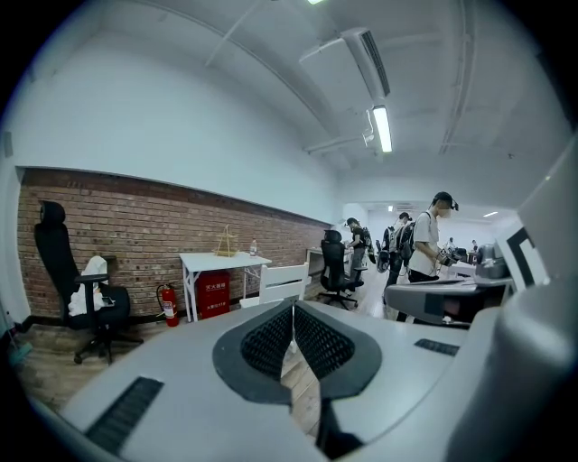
Input: How far is it from the point at <319, 273> over to the point at <348, 197>?
Options: 111 centimetres | 435 centimetres | 220 centimetres
Output: 220 centimetres
Input: How far is it from the point at <389, 163> over to the point at <370, 296>?
Options: 312 centimetres | 216 centimetres
Output: 312 centimetres
Input: How far is it from the point at <394, 153> over to the point at <287, 197>?
Options: 300 centimetres | 141 centimetres
Output: 300 centimetres
Input: Which object has the greater depth, the point at <389, 163> or the point at <198, 204>?
Options: the point at <389, 163> | the point at <198, 204>
Output: the point at <389, 163>
Input: Depth of the point at <370, 296> from the viewer?
Options: 221 centimetres | 140 centimetres
Output: 221 centimetres
Input: Can you tell how far the point at <287, 197> is from the camera?
Options: 220 centimetres | 326 centimetres
Output: 220 centimetres
